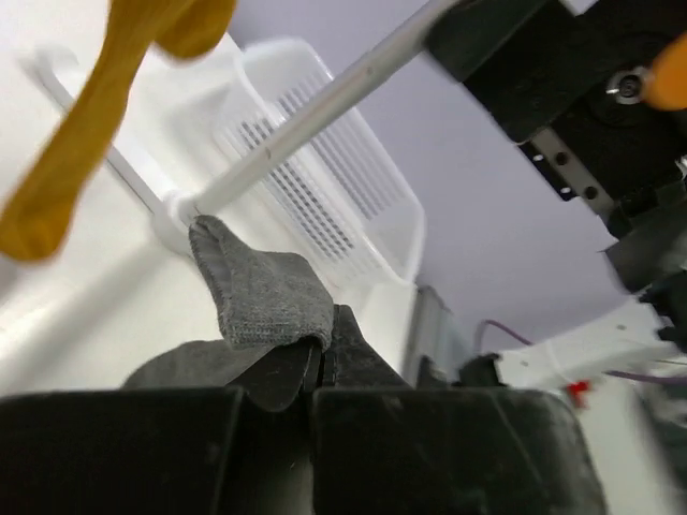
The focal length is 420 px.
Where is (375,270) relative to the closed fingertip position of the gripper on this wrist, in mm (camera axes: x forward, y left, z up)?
(393, -43, 7)

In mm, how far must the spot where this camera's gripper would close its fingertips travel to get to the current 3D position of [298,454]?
91

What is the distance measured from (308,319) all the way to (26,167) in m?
0.319

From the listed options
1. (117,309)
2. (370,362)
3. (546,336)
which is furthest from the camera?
(546,336)

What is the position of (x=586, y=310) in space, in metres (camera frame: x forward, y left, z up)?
(0.832, -0.479, -0.094)

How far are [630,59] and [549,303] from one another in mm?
750

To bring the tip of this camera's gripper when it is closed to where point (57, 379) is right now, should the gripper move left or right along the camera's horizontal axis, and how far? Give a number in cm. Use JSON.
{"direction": "left", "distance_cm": 18.3}

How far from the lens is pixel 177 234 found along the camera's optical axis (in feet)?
1.265

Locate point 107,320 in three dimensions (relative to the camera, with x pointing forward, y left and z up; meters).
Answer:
(0.315, 0.181, -0.043)

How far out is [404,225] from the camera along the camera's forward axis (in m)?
0.693

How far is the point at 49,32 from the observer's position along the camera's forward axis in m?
0.381

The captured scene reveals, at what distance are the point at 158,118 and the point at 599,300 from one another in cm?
82.1

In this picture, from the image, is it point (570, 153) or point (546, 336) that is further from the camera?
point (546, 336)

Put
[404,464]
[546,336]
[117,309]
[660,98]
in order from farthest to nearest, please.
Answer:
1. [546,336]
2. [117,309]
3. [660,98]
4. [404,464]

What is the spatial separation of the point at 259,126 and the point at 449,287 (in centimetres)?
55.6

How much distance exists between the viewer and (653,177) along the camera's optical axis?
0.183m

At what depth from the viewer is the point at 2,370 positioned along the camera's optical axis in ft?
0.822

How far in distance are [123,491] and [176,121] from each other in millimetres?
508

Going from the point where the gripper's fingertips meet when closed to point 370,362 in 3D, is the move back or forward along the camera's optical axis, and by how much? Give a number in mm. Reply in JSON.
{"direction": "back", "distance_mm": 58}

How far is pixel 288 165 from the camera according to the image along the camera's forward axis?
496 mm

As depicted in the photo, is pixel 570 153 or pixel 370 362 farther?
pixel 570 153

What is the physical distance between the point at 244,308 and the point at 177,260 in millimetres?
314

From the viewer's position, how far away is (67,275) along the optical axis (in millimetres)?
305

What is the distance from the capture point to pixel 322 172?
0.708 metres

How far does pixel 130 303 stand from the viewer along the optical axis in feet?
1.100

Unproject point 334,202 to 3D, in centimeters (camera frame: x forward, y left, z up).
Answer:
(50.3, 1.5, 7.3)
